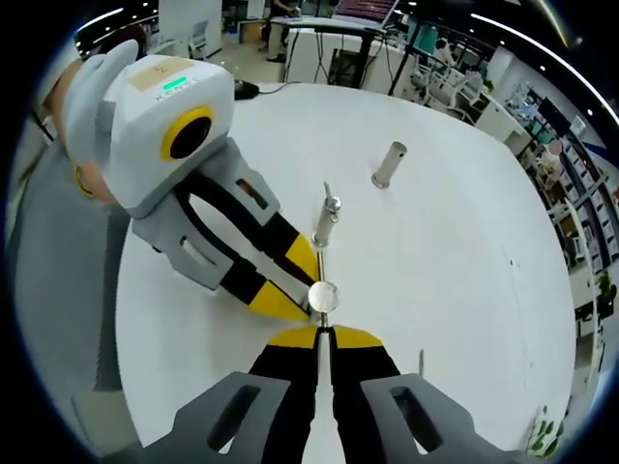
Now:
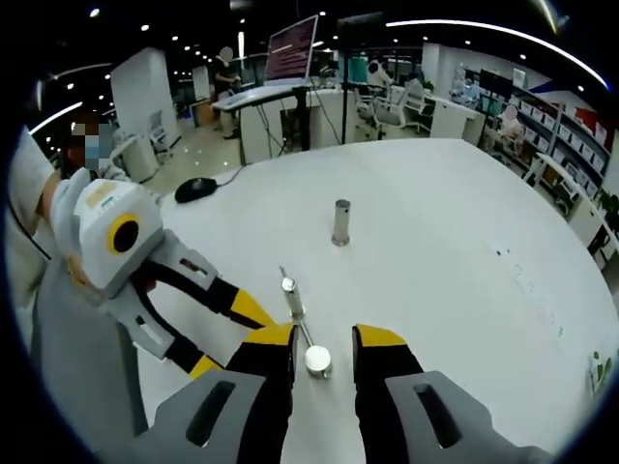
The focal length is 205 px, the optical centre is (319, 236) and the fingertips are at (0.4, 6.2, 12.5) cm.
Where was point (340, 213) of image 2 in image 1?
[394, 155]
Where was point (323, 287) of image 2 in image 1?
[354, 223]
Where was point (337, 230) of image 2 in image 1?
[381, 170]
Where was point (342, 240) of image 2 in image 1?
[382, 183]
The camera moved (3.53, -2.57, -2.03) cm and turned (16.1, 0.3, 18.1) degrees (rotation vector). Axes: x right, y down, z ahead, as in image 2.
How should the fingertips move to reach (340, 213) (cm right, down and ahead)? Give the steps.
In image 1: (394, 155)
Lens distortion: too large to triangulate
Depth ≈ 25.1 cm
Right of the camera = (x - centre x) × depth / focal length = (340 - 319) × 25.1 / 205 = 2.6 cm
Down from the camera = (y - centre y) × depth / focal length = (213 - 236) × 25.1 / 205 = -2.8 cm
From the fingertips = (right, down, depth) - fingertips = (2.6, -2.8, 25.1) - (0.4, 6.2, 12.5) = (2.2, -9.0, 12.6) cm
Is that point where the fingertips would close? no
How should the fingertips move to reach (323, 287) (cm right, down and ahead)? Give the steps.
In image 1: (354, 223)
Lens distortion: small
With the camera's turn undone = (354, 223) rotated by (-16.1, -0.3, -18.1) degrees = (357, 270)
Shift in x = 357 - 323 = 34 px
Pixels from centre = 357 - 319 = 38 px
Depth = (focal length × move right - pixels from centre × move ahead) / shift = (205 × 3.53 - 38 × (-2.03)) / 34 = (723.65 - (-77.14)) / 34 = 800.79 / 34 = 23.6 cm
Right of the camera ≈ 0.4 cm
Down from the camera ≈ 6.1 cm
From the fingertips = (right, down, depth) - fingertips = (0.4, 6.1, 23.6) - (0.4, 6.2, 12.5) = (0.0, -0.1, 11.1) cm
Is that point where the fingertips would close? no
